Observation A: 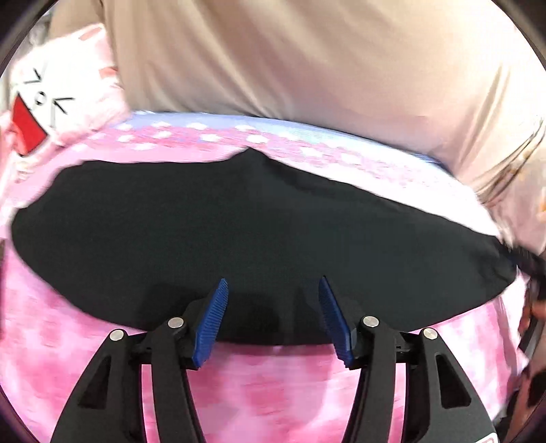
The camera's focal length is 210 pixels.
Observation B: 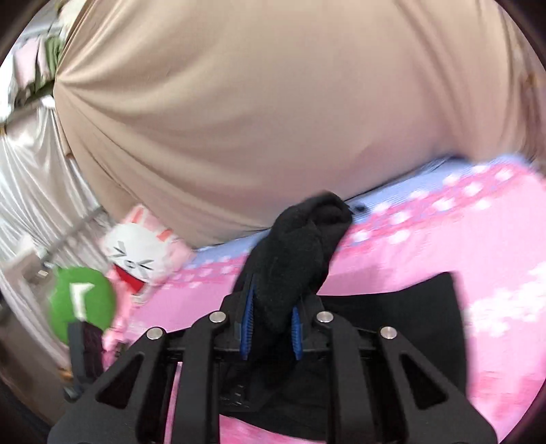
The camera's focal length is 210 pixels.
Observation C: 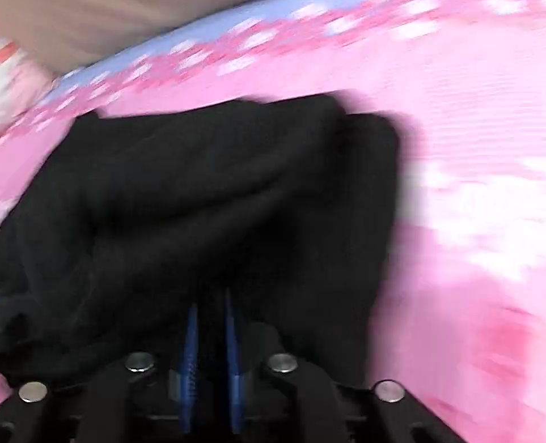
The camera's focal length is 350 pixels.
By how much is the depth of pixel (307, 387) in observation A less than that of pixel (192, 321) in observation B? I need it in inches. 13.6 inches.
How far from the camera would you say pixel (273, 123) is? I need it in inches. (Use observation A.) ~19.2 inches.
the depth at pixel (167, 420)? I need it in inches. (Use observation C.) ~2.6 inches.
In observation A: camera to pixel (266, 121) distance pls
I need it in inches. ~19.2 inches.
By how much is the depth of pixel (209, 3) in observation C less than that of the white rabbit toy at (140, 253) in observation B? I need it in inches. 10.6 inches.
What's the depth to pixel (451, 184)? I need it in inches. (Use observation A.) ~19.9 inches.
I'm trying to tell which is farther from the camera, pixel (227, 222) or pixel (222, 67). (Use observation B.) Pixel (227, 222).
